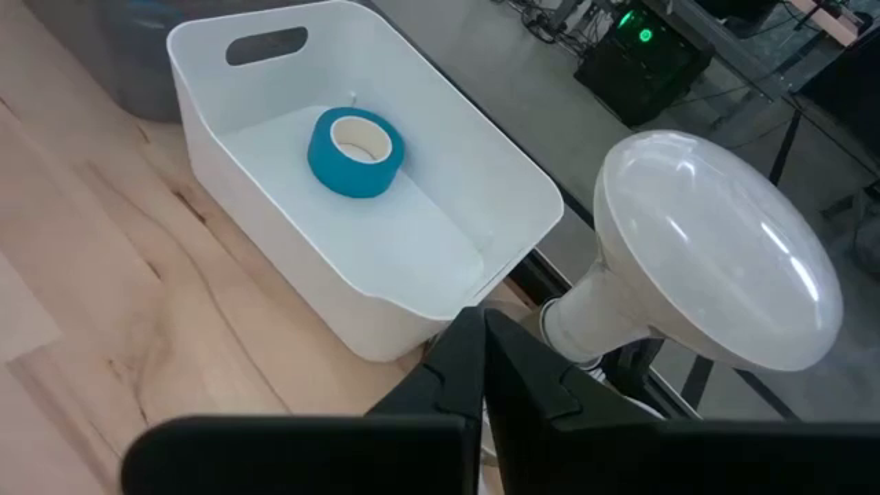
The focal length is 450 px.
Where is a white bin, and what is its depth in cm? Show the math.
Pixel: (392, 259)
Endpoints: (253, 240), (428, 65)
Apparent size = √((428 - 253)² + (240 - 65)²) = 247 px
Actual size ≈ 15.2 cm
Distance from the camera = focal length · actual size / apparent size = 450 · 15.2 / 247 = 27.7 cm
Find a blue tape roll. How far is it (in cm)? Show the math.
Pixel: (355, 172)
Endpoints: (312, 138), (398, 167)
Apparent size = √((398 - 312)² + (167 - 138)²) = 91 px
Actual size ≈ 5.9 cm
Distance from the camera = focal length · actual size / apparent size = 450 · 5.9 / 91 = 29.2 cm
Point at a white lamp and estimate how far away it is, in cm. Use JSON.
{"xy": [710, 277], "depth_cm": 12.8}
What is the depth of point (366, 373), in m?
0.25
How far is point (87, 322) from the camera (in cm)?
20.4
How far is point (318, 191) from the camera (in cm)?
29.6
